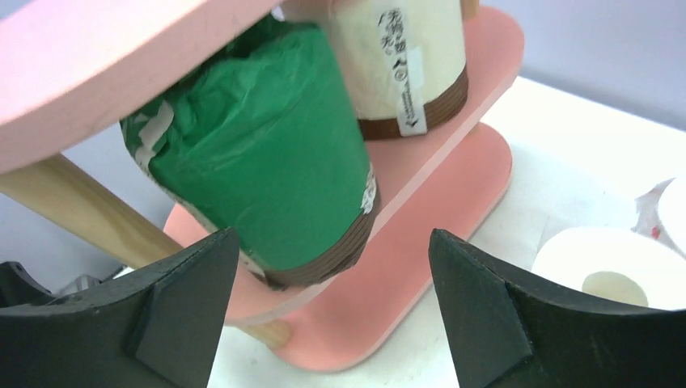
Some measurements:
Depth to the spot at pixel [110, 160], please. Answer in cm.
Roughly 51.6 centimeters.
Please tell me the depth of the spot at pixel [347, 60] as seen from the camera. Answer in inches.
Roughly 9.1 inches.
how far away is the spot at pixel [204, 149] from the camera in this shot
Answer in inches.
Roughly 5.6 inches.
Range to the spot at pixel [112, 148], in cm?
Roughly 50.8 centimeters.
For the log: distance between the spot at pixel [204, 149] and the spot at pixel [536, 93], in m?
Roughly 0.528 meters.
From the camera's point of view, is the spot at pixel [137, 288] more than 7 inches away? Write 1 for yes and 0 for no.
0
